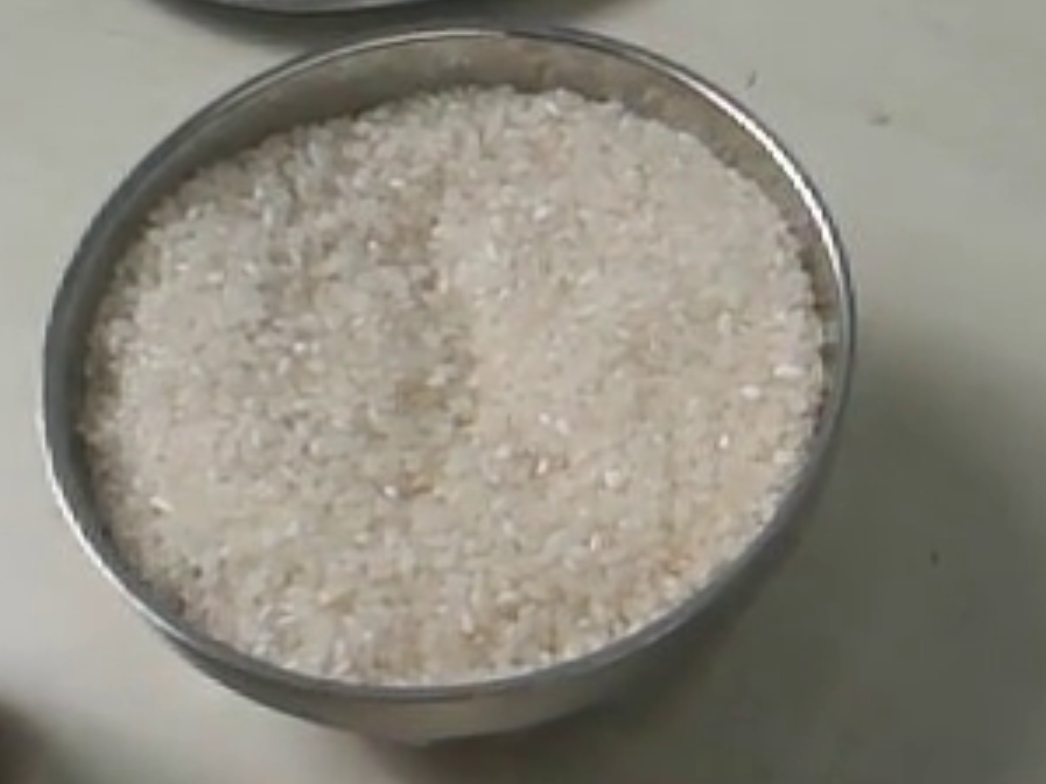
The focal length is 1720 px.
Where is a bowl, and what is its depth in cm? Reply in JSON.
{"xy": [467, 57], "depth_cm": 32.6}
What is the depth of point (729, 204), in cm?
30.4
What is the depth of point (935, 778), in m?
0.310
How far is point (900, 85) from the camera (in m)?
0.384
